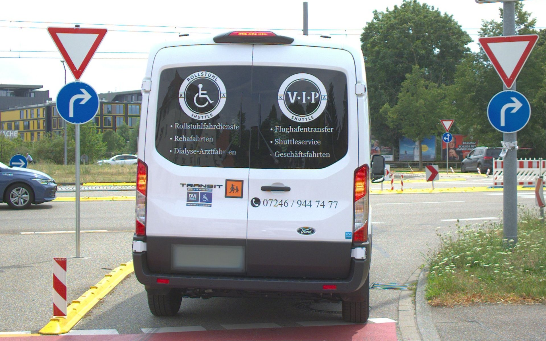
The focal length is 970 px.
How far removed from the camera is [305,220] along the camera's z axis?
765 cm

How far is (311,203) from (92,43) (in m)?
6.79

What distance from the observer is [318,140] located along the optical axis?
7701 mm

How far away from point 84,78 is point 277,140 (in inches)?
256

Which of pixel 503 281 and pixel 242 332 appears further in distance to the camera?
pixel 503 281

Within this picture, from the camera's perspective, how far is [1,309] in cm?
916

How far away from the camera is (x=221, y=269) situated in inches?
303

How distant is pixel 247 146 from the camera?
7730 mm

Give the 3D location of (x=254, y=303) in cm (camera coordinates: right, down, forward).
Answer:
(-15, 121, 868)

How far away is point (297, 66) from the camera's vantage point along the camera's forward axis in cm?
773

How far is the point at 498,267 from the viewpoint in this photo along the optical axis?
11.2m

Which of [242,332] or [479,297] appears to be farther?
[479,297]

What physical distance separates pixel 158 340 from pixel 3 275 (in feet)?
14.5

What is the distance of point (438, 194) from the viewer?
3072cm

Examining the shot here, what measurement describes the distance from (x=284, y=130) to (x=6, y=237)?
1016cm

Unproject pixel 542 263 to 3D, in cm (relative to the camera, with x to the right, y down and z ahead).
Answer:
(331, 117, 1187)

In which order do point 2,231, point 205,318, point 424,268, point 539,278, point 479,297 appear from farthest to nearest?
1. point 2,231
2. point 424,268
3. point 539,278
4. point 479,297
5. point 205,318

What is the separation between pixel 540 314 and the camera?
367 inches

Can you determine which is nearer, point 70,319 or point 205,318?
point 70,319

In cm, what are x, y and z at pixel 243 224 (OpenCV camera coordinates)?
(-22, 45, 767)

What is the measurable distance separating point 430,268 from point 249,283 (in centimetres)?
559

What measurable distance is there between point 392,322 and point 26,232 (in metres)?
10.2

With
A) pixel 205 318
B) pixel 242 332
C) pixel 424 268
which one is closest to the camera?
pixel 242 332
